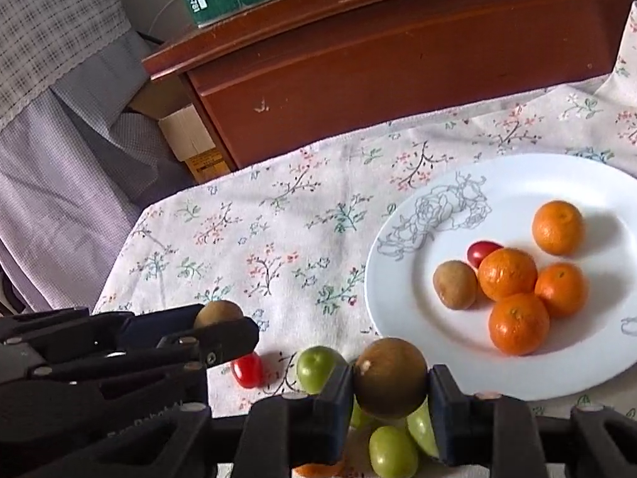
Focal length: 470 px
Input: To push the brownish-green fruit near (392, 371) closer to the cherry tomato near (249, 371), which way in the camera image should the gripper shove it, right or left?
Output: left
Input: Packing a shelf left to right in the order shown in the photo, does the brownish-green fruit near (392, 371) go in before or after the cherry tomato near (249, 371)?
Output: after
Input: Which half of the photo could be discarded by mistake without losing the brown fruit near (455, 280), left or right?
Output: left
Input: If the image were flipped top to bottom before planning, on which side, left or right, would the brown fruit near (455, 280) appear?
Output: right
